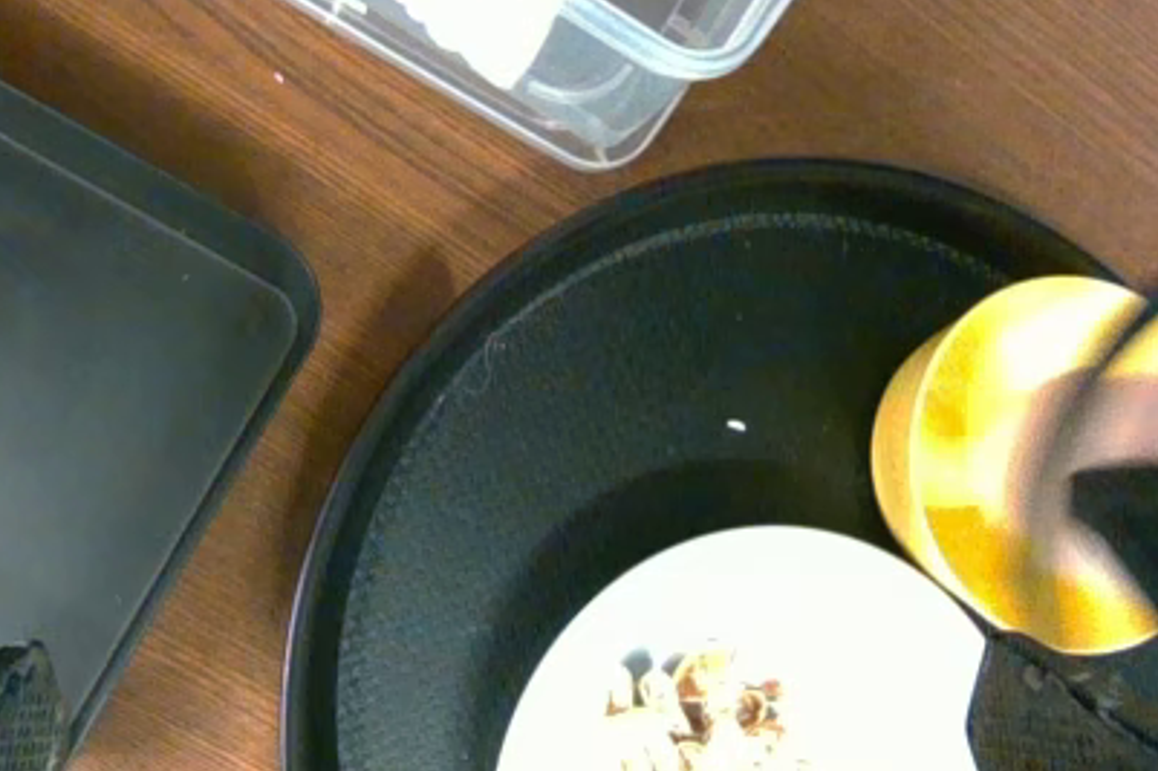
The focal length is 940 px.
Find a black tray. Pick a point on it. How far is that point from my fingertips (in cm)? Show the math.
Where the fingertips would meet: at (515, 690), depth ≈ 9.5 cm
Black tray: at (628, 408), depth ≈ 32.5 cm
Ahead = object depth - fingertip depth = 32.5 - 9.5 = 23.0 cm
Right of the fingertips ≈ 3.7 cm
Down from the fingertips ≈ -1.7 cm
Straight-line distance = √(ahead² + right² + down²) = √(23.0² + 3.7² + (-1.7)²) = 23.4 cm
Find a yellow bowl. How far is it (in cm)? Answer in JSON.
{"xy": [1026, 339], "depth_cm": 30.9}
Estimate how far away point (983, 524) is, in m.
0.298
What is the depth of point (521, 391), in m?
0.319
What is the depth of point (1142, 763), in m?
0.070
